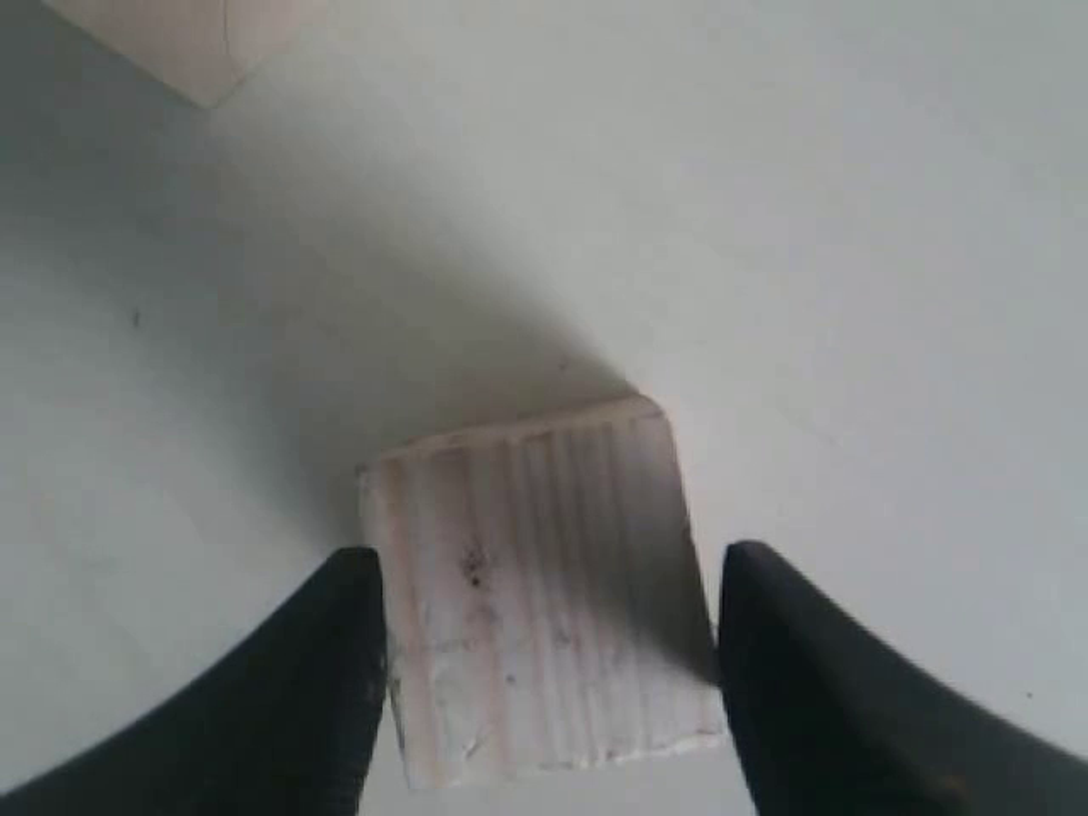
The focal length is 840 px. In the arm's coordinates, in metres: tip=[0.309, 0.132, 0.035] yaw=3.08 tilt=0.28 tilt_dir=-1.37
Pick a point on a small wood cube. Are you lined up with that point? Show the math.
Small wood cube: at (534, 597)
Going straight down, the gripper lands at: (554, 594)
Gap right in the image: about -0.003 m
Gap up in the image: about 0.000 m
Image right, in the arm's axes = (cos(yaw), sin(yaw)) = (cos(3.08), sin(3.08)) = (-0.998, 0.062)
Image up, in the arm's axes = (-sin(yaw), cos(yaw)) = (-0.062, -0.998)
Move = gap right * image right + gap up * image up = -0.003 * (-0.998, 0.062) + 0.000 * (-0.062, -0.998) = (0.003, 0.000) m
Target = tip + move = (0.309, 0.132) + (0.003, 0.000) = (0.312, 0.132) m
Length of the move = sqrt(0.003^2 + 0.000^2) = 0.003 m
Lined up (within 0.02 m)? 0.003 < 0.02, so yes
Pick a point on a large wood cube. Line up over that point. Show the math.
Large wood cube: at (189, 34)
Going straight down, the gripper lands at: (554, 594)
Gap right in the image: about -0.070 m
Gap up in the image: about 0.091 m
Image right, in the arm's axes = (cos(yaw), sin(yaw)) = (cos(3.08), sin(3.08)) = (-0.998, 0.062)
Image up, in the arm's axes = (-sin(yaw), cos(yaw)) = (-0.062, -0.998)
Move = gap right * image right + gap up * image up = -0.070 * (-0.998, 0.062) + 0.091 * (-0.062, -0.998) = (0.064, -0.095) m
Target = tip + move = (0.309, 0.132) + (0.064, -0.095) = (0.373, 0.037) m
Length of the move = sqrt(0.064^2 + (-0.095)^2) = 0.115 m
Lined up to begin with (within 0.02 m)? 0.115 >= 0.02, so no
